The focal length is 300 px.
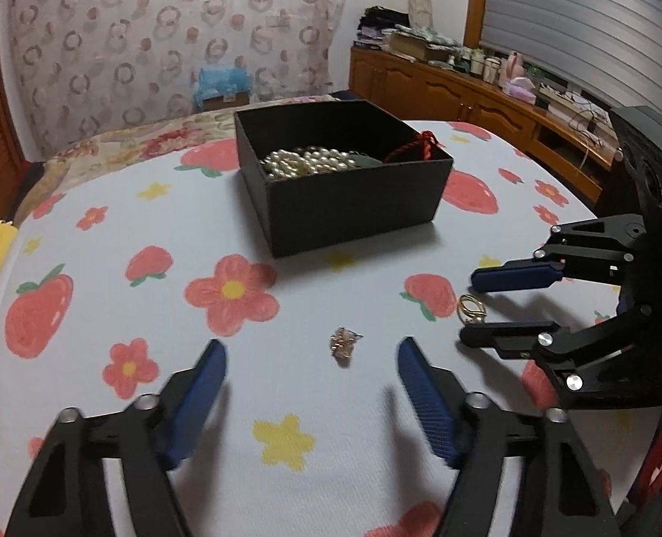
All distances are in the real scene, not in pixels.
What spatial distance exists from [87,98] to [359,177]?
211.2cm

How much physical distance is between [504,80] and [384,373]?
1711 mm

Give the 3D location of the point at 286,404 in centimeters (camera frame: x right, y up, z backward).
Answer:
(-2.0, -6.2, -12.4)

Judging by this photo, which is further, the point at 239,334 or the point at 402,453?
the point at 239,334

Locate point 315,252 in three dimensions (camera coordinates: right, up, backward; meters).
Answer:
(-0.010, 0.010, -0.188)

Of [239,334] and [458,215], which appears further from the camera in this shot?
[458,215]

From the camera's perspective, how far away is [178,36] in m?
1.219

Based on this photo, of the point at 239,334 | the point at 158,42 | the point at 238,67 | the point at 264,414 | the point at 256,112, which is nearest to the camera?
the point at 264,414

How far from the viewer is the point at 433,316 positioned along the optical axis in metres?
0.163

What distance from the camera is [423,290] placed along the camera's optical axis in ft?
0.574

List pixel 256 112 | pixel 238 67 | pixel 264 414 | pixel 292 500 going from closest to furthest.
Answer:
1. pixel 292 500
2. pixel 264 414
3. pixel 256 112
4. pixel 238 67

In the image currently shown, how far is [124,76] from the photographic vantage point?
120.3cm

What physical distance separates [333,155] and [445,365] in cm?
16.3

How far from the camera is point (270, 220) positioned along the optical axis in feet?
0.515

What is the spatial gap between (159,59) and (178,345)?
2.022 m

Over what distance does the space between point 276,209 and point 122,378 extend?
12.5 centimetres

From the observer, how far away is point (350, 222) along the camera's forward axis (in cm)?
18.3

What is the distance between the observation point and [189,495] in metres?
0.087

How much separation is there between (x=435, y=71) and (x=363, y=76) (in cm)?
75.3

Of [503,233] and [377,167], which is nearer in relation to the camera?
[377,167]

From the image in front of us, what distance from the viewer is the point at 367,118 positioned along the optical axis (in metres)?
0.253

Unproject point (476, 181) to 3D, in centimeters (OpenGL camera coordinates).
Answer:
(15.6, 9.2, -27.8)

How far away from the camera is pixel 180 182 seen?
236 millimetres
